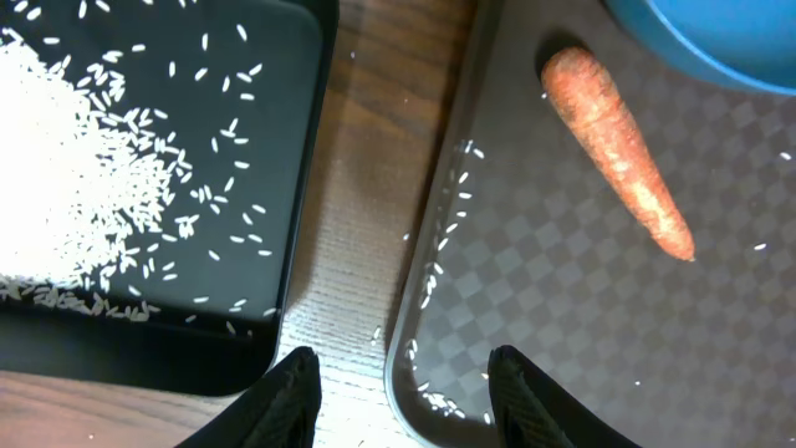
### If this photo were printed as a transparency, would the black tray at (167, 354) appear on the right or left when viewed face-up?
Options: left | right
left

### If the camera panned left, would the black tray at (167, 354)'s distance from the centre of the view grow?
Options: no | yes
no

### Turning the picture 90 degrees anticlockwise into portrait, which half would hold the orange carrot, the bottom or top?
Options: top | bottom
top

### If the orange carrot were knocked straight sideways toward the farther of the photo's left and right edges, which edge would it head for, left or right?
Options: right | left
left

